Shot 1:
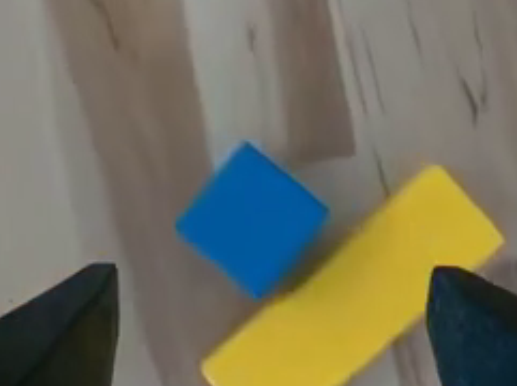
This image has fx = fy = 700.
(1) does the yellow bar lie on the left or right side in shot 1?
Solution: right
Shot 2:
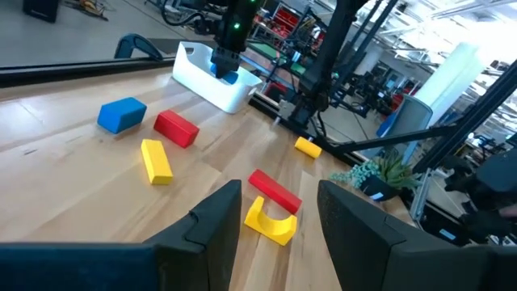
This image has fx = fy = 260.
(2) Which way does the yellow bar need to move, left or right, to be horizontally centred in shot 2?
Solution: right
